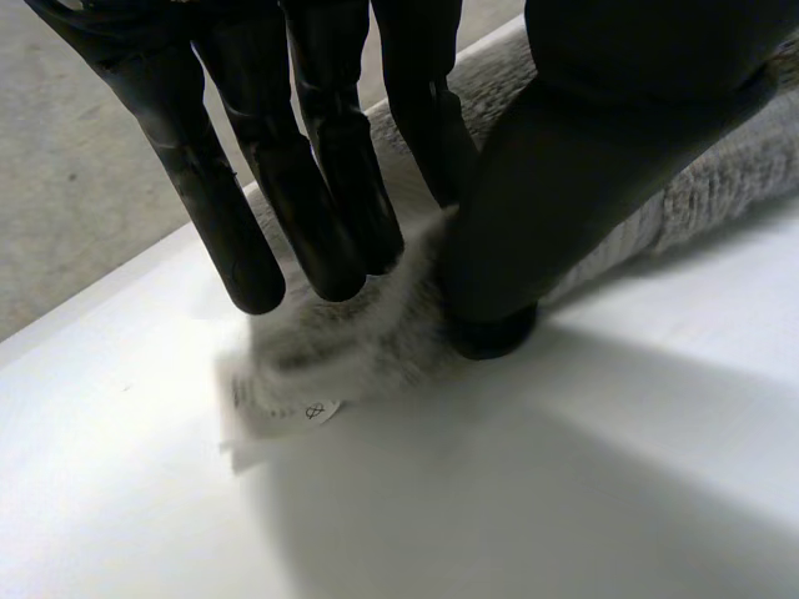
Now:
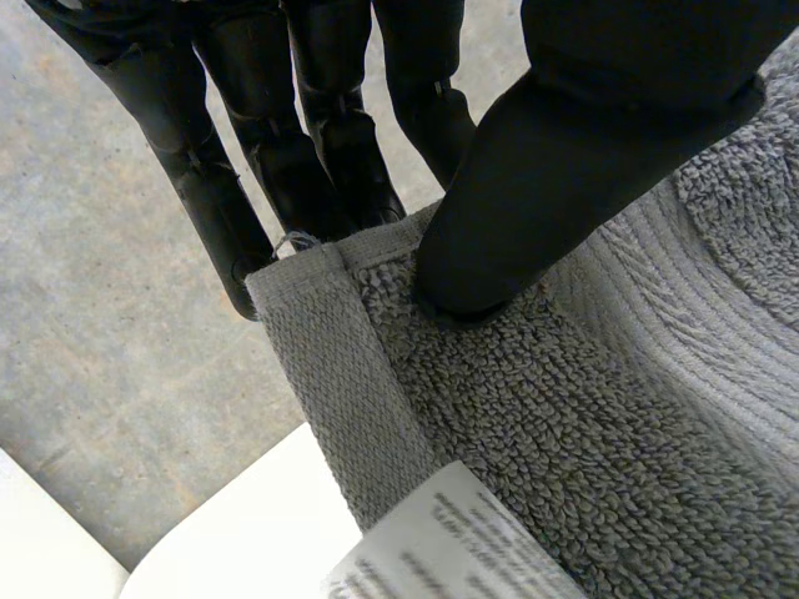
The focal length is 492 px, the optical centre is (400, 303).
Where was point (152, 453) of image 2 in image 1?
out of view
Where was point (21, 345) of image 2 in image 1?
out of view
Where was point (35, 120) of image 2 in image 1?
out of view
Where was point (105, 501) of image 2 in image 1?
out of view
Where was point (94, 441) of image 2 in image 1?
out of view
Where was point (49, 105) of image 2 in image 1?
out of view
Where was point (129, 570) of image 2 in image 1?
out of view
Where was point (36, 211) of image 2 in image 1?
out of view
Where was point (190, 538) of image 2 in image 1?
out of view
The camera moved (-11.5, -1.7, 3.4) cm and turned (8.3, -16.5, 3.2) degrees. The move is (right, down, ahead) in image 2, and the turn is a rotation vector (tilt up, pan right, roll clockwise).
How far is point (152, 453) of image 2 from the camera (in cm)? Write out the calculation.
In image 1: out of view, so can't triangulate
Depth by eye ≈ 51.7 cm
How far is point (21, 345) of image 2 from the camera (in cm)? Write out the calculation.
In image 1: out of view, so can't triangulate
Depth by eye ≈ 48.0 cm
